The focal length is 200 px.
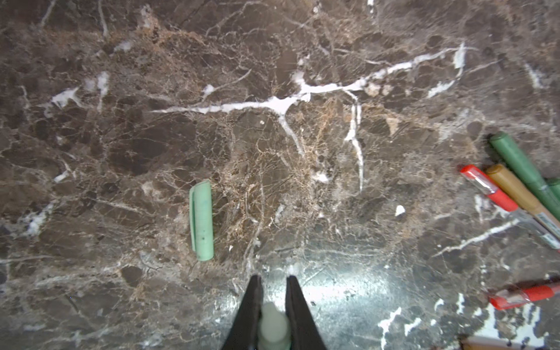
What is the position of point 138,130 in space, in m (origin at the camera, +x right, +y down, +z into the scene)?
(-0.106, -0.032, 0.153)

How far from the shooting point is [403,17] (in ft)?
0.564

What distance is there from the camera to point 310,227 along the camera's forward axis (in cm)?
17.4

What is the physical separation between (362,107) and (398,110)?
0.117 feet

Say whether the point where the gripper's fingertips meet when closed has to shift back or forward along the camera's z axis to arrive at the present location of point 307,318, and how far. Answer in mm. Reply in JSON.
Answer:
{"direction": "back", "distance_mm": 28}

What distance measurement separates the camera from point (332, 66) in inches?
6.59

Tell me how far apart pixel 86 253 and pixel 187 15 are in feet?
0.627

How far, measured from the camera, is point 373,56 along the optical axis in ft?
0.561

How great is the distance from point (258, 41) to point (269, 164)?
94mm

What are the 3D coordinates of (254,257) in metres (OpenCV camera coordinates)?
(-0.017, 0.068, 0.170)

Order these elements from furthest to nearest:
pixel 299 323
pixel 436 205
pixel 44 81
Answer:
pixel 436 205
pixel 44 81
pixel 299 323

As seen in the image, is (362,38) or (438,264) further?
(438,264)

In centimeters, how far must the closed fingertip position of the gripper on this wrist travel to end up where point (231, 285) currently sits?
9.1

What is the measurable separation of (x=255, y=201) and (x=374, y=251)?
0.394 ft

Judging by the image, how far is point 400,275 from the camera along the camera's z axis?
0.618 feet

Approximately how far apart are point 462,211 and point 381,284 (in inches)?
4.12

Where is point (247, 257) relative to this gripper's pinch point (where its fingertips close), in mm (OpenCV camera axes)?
(-23, 17, 74)

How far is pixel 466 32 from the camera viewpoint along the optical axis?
180mm

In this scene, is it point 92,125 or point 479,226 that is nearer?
point 92,125

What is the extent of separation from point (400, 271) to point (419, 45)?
197mm

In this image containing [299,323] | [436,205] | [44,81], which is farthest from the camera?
[436,205]

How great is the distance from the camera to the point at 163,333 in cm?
16.5

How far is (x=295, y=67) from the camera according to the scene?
0.537ft

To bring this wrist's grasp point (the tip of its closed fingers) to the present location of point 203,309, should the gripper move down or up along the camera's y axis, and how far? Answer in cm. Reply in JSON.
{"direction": "down", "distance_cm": 5.8}

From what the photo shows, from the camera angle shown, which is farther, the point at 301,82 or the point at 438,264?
the point at 438,264

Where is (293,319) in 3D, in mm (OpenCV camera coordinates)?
(7, 48, 69)

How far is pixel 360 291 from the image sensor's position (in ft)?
0.605
